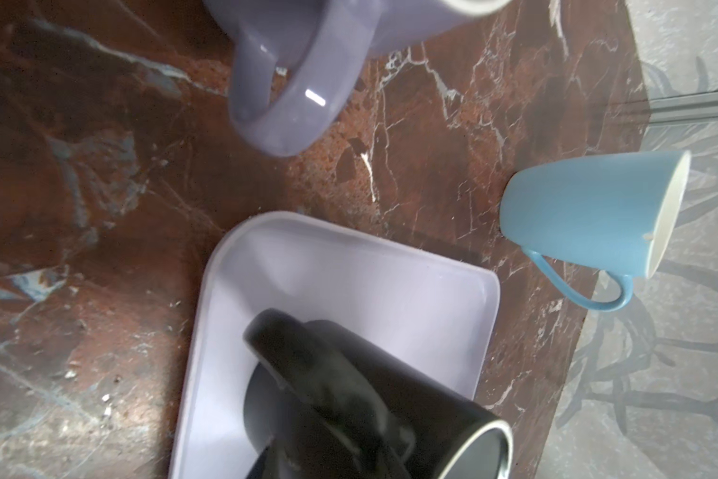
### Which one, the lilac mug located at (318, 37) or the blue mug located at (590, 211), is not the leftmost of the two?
The blue mug

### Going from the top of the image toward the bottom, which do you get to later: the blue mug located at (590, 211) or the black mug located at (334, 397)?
The black mug

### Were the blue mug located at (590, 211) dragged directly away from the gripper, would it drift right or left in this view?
Right

